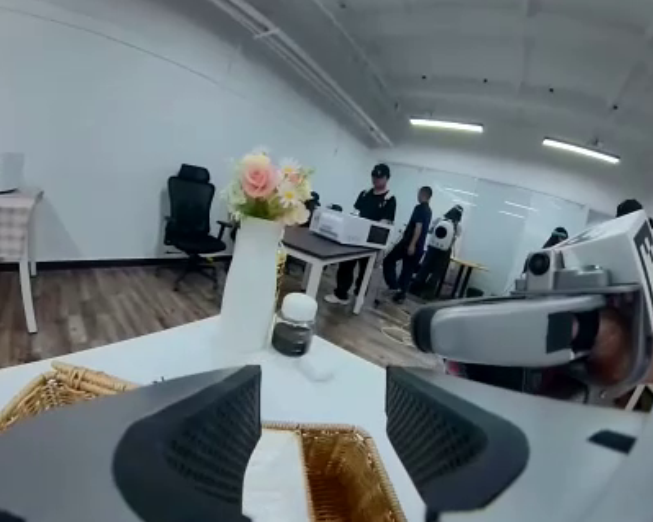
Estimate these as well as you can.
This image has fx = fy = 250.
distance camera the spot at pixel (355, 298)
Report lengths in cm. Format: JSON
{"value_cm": 257}
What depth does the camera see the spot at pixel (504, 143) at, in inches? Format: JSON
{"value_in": 144}
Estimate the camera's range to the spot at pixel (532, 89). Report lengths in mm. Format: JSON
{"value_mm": 2507}
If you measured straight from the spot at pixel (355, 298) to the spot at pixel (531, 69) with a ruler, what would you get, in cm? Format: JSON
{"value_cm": 380}
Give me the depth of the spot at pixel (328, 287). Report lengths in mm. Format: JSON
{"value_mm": 3116}
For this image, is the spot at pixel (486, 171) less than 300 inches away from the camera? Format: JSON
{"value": true}
